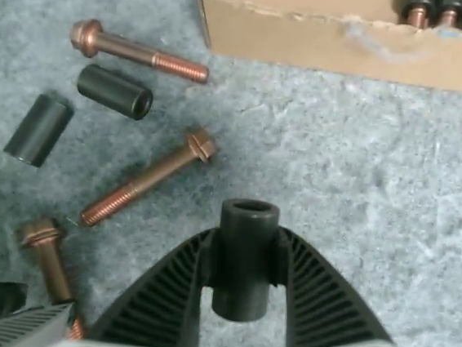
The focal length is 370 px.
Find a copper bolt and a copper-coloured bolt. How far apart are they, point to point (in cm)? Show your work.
Copper bolt: pixel (88, 37), depth ≈ 19.8 cm
Copper-coloured bolt: pixel (199, 148), depth ≈ 18.9 cm
Gap across the image ≈ 8.5 cm
Depth gap = 19.8 - 18.9 = 0.9 cm
Total distance = √(gap across the image² + depth gap²) = √(8.5² + 0.9²) = 8.5 cm
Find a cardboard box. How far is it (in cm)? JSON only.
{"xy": [322, 21], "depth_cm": 16.8}
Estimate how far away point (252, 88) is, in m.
0.210
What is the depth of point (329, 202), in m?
0.196
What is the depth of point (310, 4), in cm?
22.3
